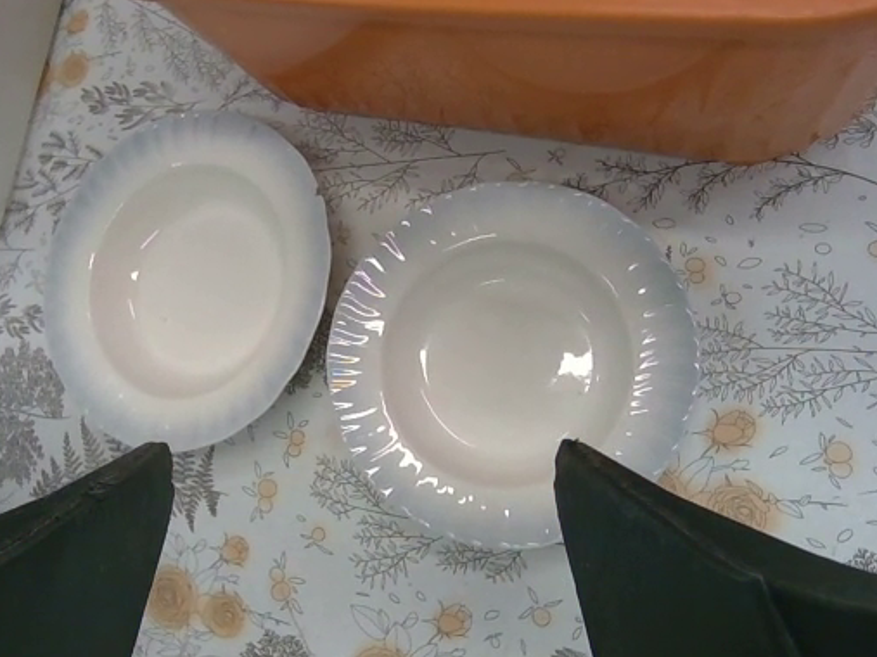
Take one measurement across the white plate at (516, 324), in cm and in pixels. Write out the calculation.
True span ≈ 17.9 cm
Edges: (355, 461), (664, 259)
Apparent span = sqrt((664 - 355)^2 + (461 - 259)^2) = 369 px
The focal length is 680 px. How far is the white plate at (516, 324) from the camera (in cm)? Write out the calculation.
Distance from the camera = focal length * true span / apparent span = 680 * 17.9 / 369 = 33.0 cm
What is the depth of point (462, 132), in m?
0.396
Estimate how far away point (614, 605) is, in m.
0.112
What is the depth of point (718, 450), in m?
0.328
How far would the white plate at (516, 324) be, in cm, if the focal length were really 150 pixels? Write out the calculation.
Distance from the camera = focal length * true span / apparent span = 150 * 17.9 / 369 = 7.3 cm
